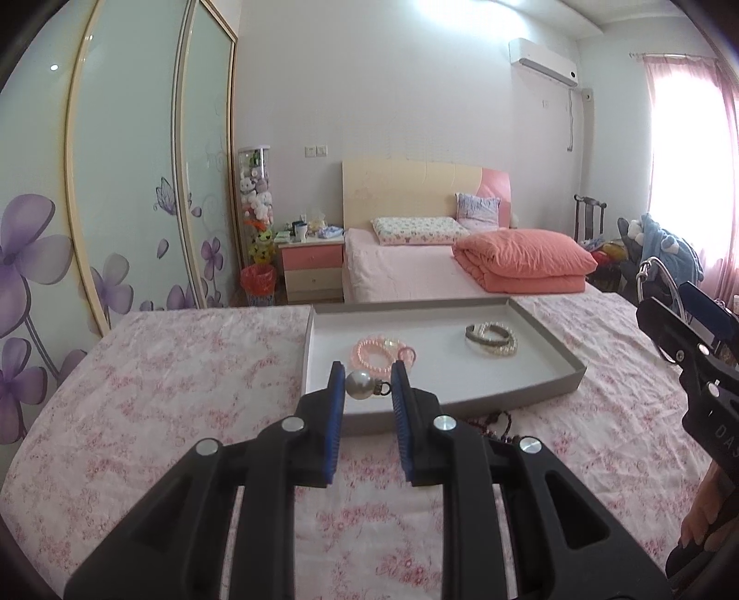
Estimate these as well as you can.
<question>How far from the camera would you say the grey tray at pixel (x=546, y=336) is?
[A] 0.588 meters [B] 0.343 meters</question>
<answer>B</answer>
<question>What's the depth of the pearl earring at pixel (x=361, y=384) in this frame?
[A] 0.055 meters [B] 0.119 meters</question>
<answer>B</answer>
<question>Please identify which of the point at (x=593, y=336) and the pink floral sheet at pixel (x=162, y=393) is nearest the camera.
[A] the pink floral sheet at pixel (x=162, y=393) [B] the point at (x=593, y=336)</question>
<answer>A</answer>
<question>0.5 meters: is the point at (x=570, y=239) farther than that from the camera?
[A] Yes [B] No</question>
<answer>A</answer>
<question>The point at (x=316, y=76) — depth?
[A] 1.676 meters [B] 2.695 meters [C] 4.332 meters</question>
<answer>A</answer>
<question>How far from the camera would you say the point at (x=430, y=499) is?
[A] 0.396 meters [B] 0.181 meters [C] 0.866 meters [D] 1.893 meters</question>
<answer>B</answer>
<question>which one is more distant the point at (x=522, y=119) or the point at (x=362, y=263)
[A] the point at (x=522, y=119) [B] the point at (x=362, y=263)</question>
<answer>A</answer>
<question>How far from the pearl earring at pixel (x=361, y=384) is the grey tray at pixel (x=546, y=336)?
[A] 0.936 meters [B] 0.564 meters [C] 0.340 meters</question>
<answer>C</answer>
